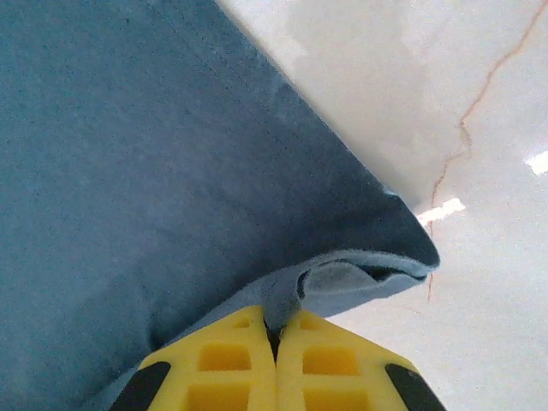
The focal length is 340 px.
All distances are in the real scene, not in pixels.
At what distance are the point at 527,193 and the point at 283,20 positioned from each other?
0.366ft

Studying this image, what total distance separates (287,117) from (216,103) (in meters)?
0.029

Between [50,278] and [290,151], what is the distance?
165 millimetres

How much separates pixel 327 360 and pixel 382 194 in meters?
0.083

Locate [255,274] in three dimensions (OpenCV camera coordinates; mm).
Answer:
(-8, 34, 167)

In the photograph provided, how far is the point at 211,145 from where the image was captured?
0.144 m

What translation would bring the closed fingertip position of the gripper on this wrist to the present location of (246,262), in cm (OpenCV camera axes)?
(-1.4, -0.6, 7.1)

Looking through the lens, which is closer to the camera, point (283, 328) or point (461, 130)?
point (283, 328)

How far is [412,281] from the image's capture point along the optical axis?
141 mm

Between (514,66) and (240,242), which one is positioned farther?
(240,242)

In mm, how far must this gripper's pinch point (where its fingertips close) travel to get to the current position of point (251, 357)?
28

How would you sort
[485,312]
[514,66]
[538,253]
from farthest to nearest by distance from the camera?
[485,312] → [538,253] → [514,66]

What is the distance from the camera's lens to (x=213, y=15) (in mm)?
119

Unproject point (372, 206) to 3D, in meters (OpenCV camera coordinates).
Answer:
(0.042, 0.001, 0.141)

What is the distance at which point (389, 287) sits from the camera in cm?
14.6

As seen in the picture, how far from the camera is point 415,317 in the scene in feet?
0.556

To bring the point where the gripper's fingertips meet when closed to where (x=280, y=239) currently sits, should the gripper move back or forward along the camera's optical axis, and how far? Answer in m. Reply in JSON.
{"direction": "forward", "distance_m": 0.062}

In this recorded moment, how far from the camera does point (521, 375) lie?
0.571ft

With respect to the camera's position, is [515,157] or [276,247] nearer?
[515,157]

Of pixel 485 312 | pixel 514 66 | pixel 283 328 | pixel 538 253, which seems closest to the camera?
pixel 283 328

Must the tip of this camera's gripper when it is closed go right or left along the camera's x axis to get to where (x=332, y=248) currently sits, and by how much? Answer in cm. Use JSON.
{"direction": "right", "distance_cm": 2.6}

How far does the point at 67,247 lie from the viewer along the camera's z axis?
0.186m

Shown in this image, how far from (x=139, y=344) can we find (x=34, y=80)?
0.502 feet

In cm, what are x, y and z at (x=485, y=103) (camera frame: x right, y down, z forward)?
(7.3, -3.5, 11.5)

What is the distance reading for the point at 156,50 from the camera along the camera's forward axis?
13.0 centimetres

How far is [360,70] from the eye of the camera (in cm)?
11.8
